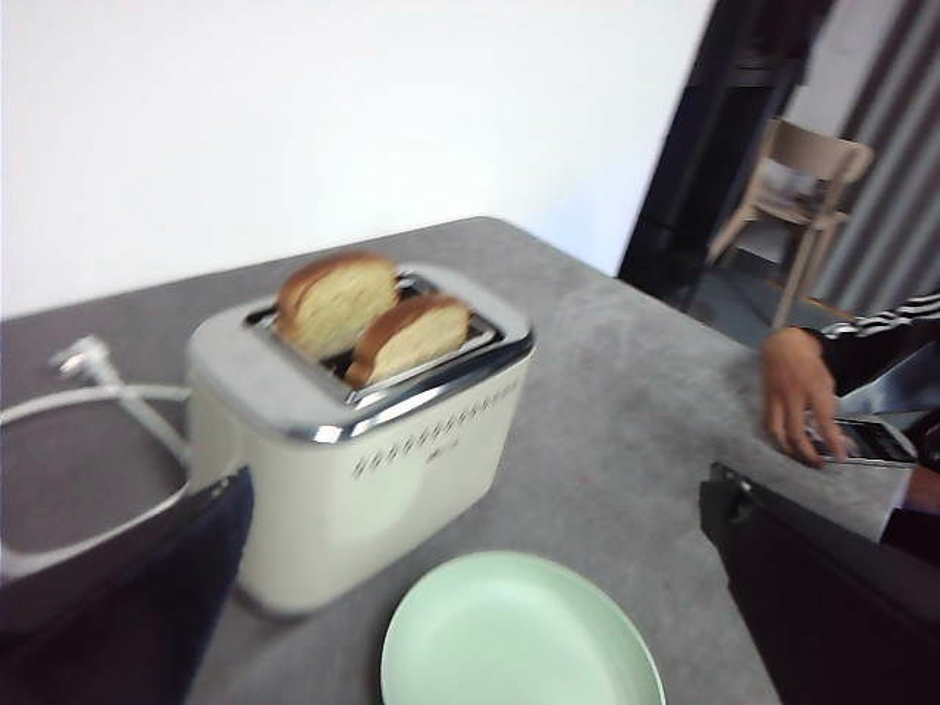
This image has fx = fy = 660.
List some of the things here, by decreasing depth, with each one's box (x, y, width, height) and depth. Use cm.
white power plug: [0, 336, 189, 247], 64.4 cm
green plate: [382, 552, 283, 153], 50.4 cm
bread slice: [276, 251, 122, 109], 47.5 cm
bread slice: [345, 294, 125, 94], 44.6 cm
white toaster: [188, 264, 347, 350], 41.9 cm

